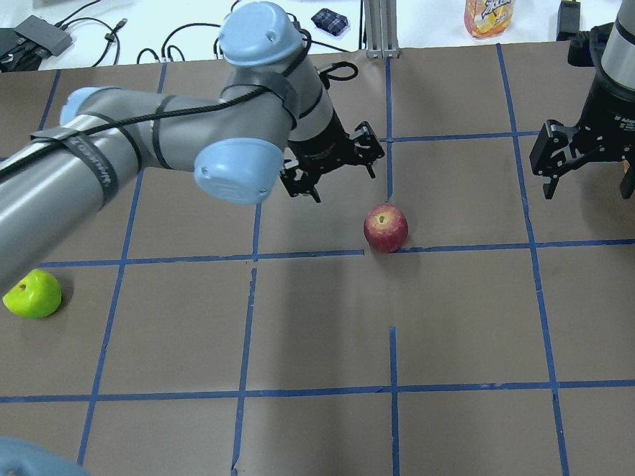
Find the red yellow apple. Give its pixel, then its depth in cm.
(385, 225), 83.0 cm
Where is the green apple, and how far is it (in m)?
(38, 294), 0.819 m
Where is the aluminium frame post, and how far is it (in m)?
(381, 16), 0.974 m
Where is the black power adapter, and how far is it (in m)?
(569, 12), 1.173 m
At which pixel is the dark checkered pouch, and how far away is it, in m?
(333, 23), 1.210 m
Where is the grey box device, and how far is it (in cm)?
(54, 39), 122.9 cm
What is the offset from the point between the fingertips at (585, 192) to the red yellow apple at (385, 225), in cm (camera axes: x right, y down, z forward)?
-23.9, 2.5, 22.3
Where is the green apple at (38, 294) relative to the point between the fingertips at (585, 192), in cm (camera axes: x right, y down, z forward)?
-80.4, 13.9, 21.1
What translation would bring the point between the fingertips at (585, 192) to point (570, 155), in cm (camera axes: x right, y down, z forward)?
-3.9, -3.4, -5.4
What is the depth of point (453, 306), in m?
0.835
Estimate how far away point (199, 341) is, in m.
0.834
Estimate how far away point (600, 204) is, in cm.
90.2
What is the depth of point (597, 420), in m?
0.747
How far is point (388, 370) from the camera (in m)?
0.797
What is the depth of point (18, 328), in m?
0.866
